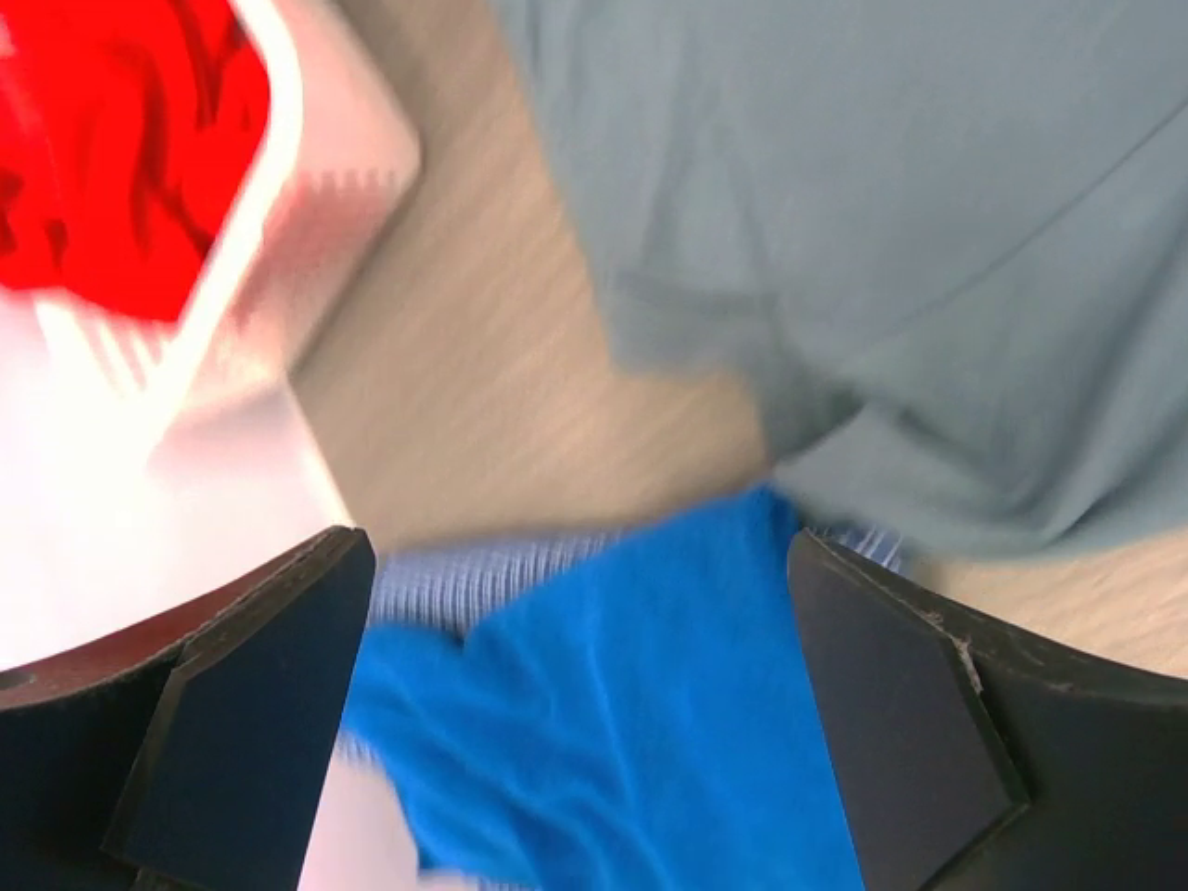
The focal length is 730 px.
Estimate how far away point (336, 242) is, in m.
0.368
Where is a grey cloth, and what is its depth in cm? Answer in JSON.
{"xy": [904, 212], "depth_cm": 24.4}
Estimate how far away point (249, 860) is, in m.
0.095
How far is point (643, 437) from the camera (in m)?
0.317
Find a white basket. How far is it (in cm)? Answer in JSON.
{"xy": [336, 162], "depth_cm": 31.2}
